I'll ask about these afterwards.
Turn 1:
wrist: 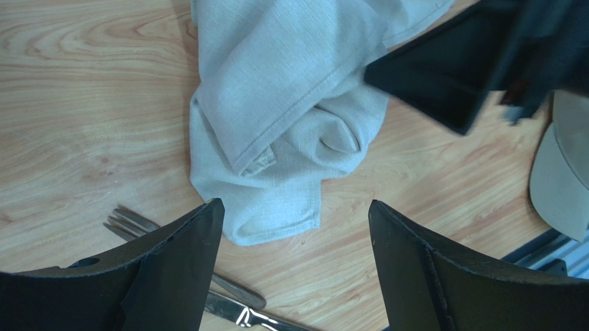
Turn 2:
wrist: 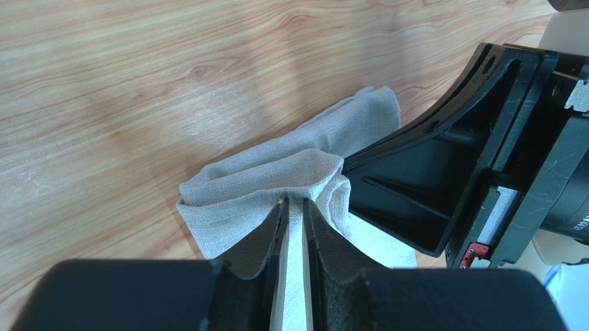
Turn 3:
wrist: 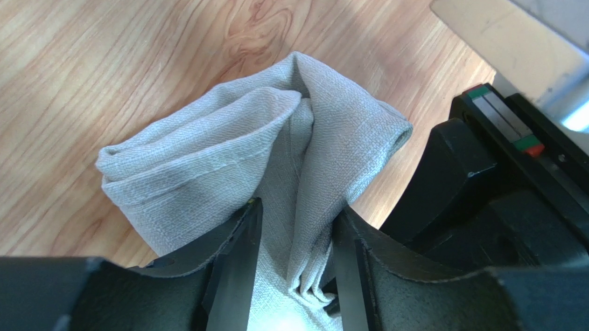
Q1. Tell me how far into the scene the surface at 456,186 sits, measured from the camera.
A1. 3.8 inches.

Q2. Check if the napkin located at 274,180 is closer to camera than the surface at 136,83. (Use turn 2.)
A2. No.

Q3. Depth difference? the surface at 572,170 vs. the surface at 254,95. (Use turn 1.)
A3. 7.9 inches.

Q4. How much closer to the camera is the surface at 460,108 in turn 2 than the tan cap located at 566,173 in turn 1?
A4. 11.8 inches.

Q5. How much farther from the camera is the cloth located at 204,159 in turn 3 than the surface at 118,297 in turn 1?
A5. 2.2 inches.

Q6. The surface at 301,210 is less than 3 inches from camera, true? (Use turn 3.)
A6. No.

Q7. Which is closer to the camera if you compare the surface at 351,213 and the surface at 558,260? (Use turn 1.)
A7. The surface at 351,213.

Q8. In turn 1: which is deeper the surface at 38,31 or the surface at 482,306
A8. The surface at 38,31.

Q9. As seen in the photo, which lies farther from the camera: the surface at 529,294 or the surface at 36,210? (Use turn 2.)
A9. The surface at 36,210.

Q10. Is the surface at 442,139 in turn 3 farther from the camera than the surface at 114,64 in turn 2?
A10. No.

